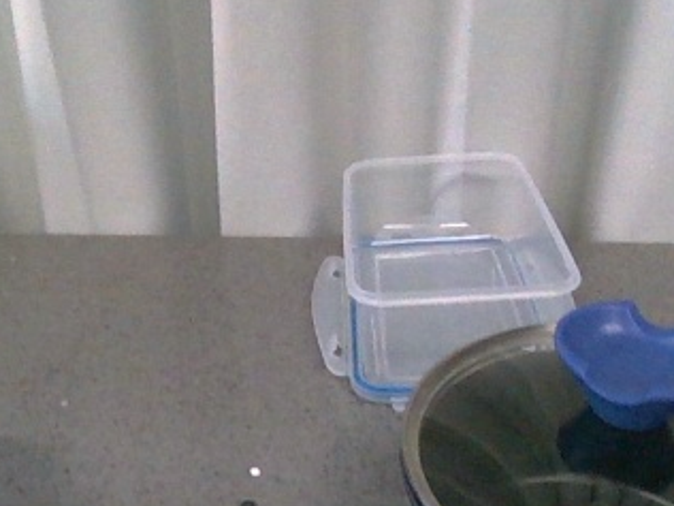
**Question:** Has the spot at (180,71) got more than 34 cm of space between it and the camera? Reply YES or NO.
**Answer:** YES.

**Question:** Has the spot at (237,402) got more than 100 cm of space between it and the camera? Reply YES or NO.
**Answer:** NO.

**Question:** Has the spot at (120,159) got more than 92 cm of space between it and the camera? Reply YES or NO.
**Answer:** NO.

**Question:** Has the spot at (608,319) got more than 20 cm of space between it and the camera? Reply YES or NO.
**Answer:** YES.

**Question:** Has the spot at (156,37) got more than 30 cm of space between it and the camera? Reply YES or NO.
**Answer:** YES.

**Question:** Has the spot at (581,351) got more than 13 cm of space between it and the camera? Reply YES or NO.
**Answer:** YES.

